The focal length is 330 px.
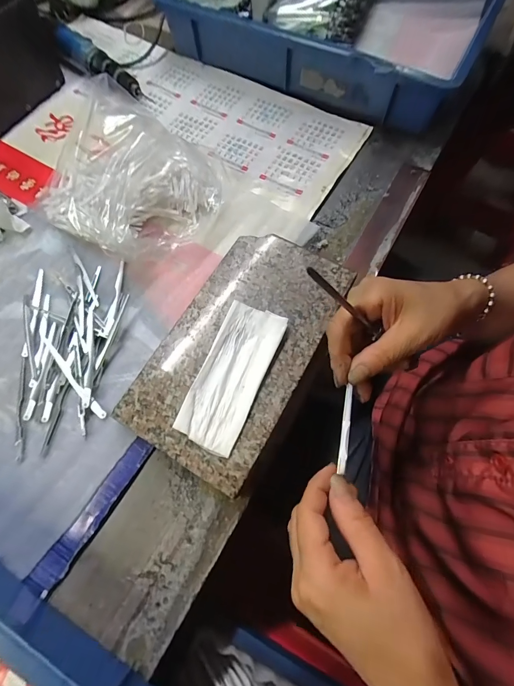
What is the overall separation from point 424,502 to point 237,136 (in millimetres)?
500

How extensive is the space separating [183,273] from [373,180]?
269 mm

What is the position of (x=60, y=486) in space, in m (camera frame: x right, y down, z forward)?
(-0.178, 0.130, 0.303)

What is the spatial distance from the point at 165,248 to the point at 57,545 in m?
0.31

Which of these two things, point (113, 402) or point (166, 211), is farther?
point (166, 211)

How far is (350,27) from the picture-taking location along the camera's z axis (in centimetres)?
50.8

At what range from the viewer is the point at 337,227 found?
40.1 centimetres

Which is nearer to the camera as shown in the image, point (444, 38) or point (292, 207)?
point (292, 207)

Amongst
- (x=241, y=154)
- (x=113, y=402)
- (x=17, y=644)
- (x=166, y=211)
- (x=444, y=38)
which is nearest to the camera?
(x=17, y=644)

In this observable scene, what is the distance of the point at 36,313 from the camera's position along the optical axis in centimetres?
36.2

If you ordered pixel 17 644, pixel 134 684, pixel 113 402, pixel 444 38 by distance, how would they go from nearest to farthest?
pixel 17 644
pixel 134 684
pixel 113 402
pixel 444 38

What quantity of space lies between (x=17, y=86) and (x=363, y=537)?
2.225 ft

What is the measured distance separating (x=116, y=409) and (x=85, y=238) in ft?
0.68

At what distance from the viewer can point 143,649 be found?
0.26m

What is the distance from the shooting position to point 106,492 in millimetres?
301

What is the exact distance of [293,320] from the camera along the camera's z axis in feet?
1.06

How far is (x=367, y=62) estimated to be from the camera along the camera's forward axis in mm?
402

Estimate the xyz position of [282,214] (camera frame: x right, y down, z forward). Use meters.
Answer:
(0.031, -0.157, 0.406)

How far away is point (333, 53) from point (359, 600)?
552 millimetres

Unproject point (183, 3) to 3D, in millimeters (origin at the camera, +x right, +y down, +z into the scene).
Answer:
(-102, -472, 463)

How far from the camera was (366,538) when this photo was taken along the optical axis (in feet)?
0.66

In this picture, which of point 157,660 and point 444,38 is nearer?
point 157,660

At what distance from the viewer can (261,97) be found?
494 mm
